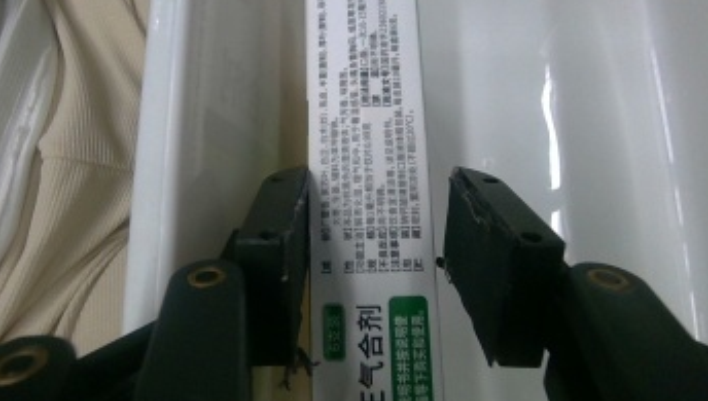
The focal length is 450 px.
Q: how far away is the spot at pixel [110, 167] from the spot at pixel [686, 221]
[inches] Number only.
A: 11
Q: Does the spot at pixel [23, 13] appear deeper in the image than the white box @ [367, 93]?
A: Yes
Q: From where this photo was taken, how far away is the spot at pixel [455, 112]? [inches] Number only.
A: 8
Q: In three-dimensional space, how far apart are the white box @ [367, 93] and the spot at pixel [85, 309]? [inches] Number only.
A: 8
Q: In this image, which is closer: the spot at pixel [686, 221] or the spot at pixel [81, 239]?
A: spot at pixel [686, 221]
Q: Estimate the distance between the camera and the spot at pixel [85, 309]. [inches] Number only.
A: 9
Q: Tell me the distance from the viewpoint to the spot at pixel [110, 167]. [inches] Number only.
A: 9
